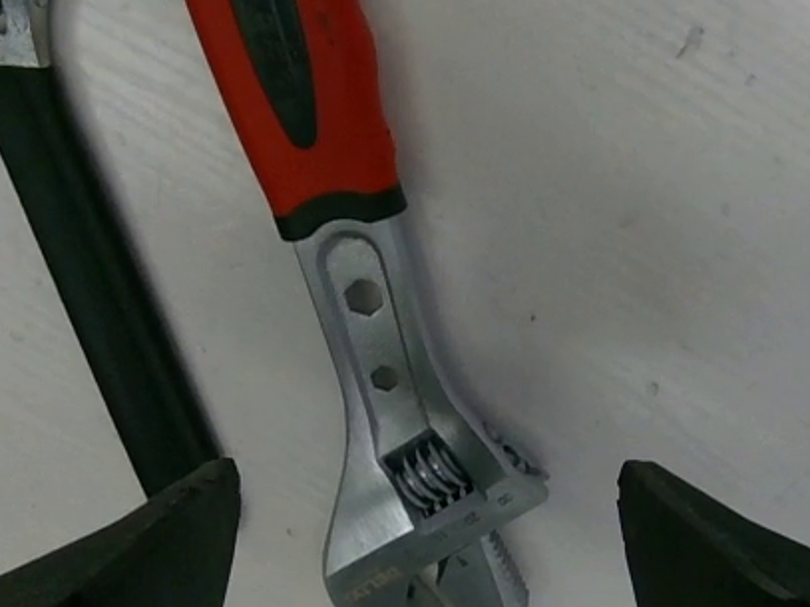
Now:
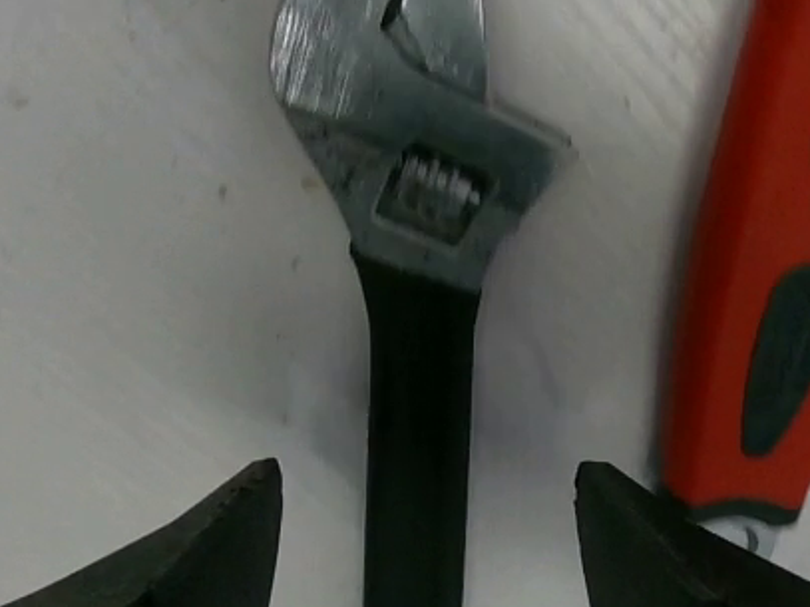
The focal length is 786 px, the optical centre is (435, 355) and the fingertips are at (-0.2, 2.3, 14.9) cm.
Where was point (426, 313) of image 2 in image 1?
[14, 100]
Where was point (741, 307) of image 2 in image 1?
out of view
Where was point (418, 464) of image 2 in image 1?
[76, 246]
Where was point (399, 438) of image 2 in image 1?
[50, 226]
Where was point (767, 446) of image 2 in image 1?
[311, 131]
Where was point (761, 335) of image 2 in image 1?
[236, 16]
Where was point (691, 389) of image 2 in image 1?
[229, 98]
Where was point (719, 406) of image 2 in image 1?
[247, 102]
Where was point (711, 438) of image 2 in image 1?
[260, 141]
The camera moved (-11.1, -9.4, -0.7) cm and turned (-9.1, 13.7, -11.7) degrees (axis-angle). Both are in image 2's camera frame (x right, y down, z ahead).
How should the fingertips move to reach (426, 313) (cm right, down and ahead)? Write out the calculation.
Match in image 1: (14, 100)
Lens distortion: small
Corrected for the turn = (14, 100) rotated by (9.1, -13.7, 11.7) degrees = (-224, -238)
Disparity in x = -224 - 426 = -650 px
Pixels from centre = -224 - 435 = -659 px
Depth = (focal length * move right - pixels from centre * move ahead) / disparity = (786 * (-11.1) - (-659) * (-0.7)) / (-650) = (-8724.6 - 461.3) / (-650) = -9185.9 / (-650) = 14.1 cm
Right of the camera = (x - centre x) * depth / focal length = (426 - 435) * 14.1 / 786 = -0.2 cm
Down from the camera = (y - centre y) * depth / focal length = (313 - 355) * 14.1 / 786 = -0.8 cm
Offset = (right, down, depth) - fingertips = (-0.2, -0.8, 14.1) - (-0.2, 2.3, 14.9) = (0.0, -3.1, -0.8) cm
Would the fingertips close on that exact spot? no
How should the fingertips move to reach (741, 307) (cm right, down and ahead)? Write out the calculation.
Match in image 1: out of view, so can't triangulate
Estimated depth: about 13.1 cm
Right of the camera = (x - centre x) * depth / focal length = (741 - 435) * 13.1 / 786 = 5.1 cm
Down from the camera = (y - centre y) * depth / focal length = (307 - 355) * 13.1 / 786 = -0.8 cm
Offset = (right, down, depth) - fingertips = (5.1, -0.8, 13.1) - (-0.2, 2.3, 14.9) = (5.3, -3.1, -1.8) cm
Would the fingertips close on that exact spot? no
